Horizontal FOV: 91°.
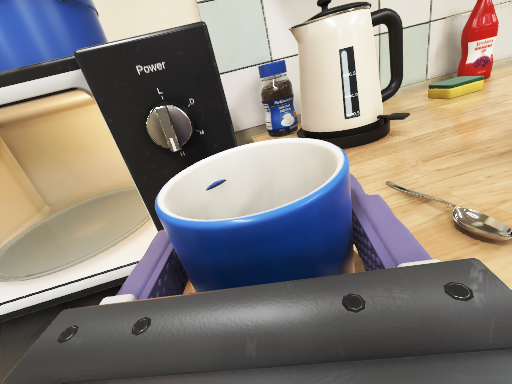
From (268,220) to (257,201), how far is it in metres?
0.082

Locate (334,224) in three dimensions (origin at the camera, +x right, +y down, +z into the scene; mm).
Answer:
(26, 11, 84)

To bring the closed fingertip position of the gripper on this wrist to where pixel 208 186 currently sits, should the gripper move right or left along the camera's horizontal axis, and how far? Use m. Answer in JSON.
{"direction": "left", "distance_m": 0.032}

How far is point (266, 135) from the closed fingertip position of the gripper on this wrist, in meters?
0.548

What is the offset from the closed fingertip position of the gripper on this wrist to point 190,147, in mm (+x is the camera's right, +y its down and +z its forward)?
(-71, -50, 97)

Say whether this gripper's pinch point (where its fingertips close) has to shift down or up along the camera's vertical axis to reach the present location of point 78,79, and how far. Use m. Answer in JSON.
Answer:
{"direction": "up", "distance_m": 0.110}

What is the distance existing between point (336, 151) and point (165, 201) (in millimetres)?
71

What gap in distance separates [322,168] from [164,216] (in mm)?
75

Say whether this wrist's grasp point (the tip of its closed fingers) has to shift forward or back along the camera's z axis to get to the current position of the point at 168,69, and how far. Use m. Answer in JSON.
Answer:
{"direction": "forward", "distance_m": 0.067}

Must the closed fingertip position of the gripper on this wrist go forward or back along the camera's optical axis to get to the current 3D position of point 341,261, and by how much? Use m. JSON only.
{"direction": "back", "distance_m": 0.059}

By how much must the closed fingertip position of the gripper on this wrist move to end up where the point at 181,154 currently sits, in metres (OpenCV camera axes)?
(-0.080, -0.043, 0.097)

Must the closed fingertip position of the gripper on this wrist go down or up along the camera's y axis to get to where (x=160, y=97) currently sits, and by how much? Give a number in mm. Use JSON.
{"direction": "up", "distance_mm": 90}

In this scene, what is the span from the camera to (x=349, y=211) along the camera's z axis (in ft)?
0.308

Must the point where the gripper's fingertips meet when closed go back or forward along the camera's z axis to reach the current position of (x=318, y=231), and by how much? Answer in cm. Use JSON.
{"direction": "back", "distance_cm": 7.3}

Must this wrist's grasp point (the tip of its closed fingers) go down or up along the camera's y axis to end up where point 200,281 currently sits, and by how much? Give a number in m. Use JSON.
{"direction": "down", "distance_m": 0.027}

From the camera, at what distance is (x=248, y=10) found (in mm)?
594

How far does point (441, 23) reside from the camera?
69.3 cm

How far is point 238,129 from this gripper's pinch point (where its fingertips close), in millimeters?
575

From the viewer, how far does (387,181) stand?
318 mm

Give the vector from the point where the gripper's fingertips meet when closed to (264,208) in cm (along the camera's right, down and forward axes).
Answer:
(-0.1, 0.4, 0.3)
